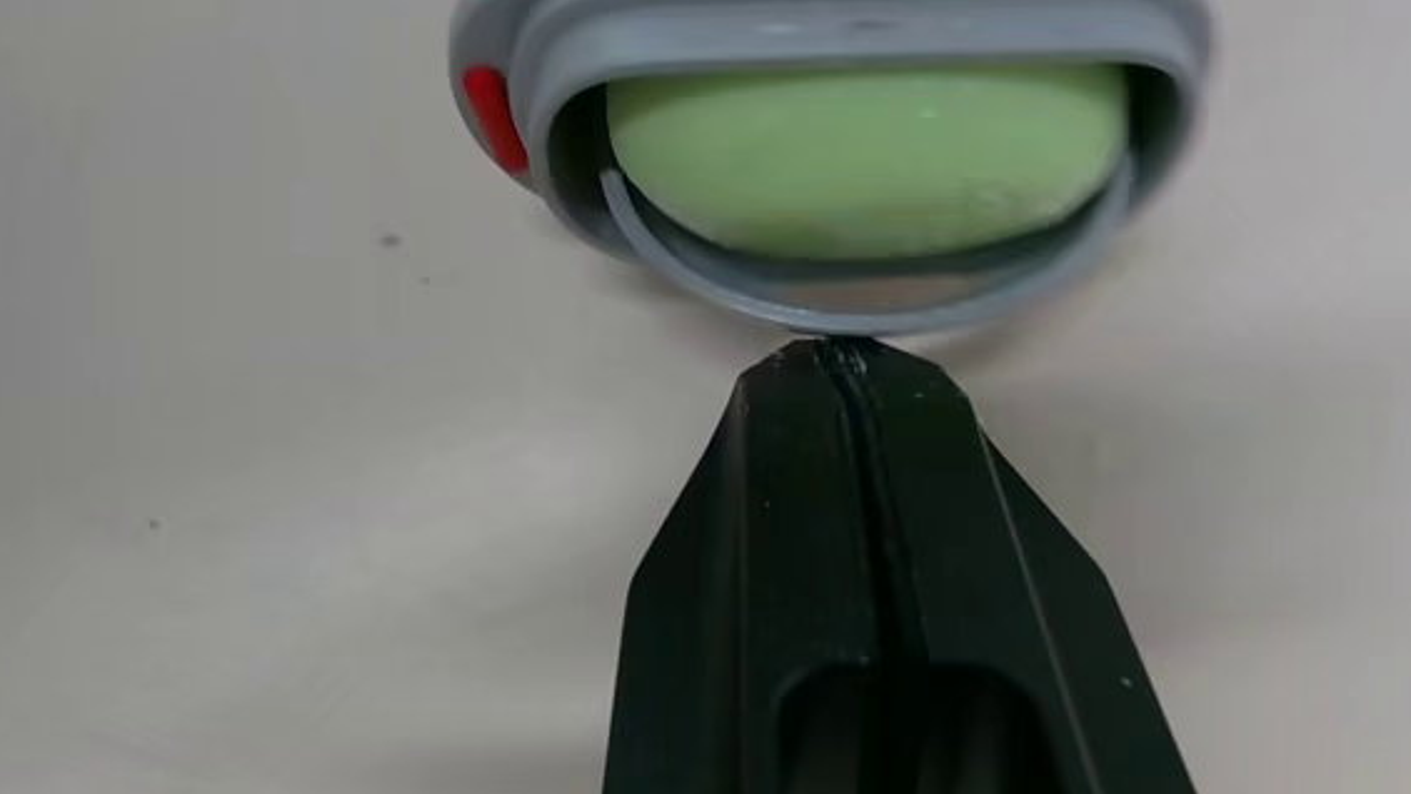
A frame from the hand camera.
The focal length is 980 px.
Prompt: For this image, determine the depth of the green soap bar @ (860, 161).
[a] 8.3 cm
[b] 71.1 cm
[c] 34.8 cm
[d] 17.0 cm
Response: [a]

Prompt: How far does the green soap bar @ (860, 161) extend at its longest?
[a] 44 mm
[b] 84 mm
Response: [a]

